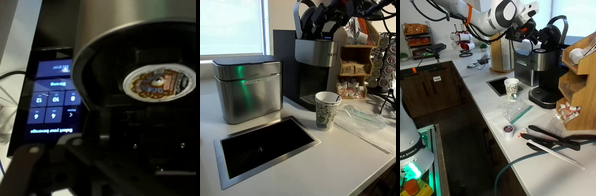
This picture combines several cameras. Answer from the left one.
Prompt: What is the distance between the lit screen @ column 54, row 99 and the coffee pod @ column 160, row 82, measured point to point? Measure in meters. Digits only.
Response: 0.121

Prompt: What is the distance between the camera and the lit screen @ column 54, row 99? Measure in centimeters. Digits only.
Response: 24.6

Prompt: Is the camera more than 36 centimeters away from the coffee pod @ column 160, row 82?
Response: no

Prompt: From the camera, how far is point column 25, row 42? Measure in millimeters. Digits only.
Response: 584

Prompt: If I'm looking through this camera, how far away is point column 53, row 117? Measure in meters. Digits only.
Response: 0.236

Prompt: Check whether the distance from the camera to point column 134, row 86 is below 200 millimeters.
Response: yes

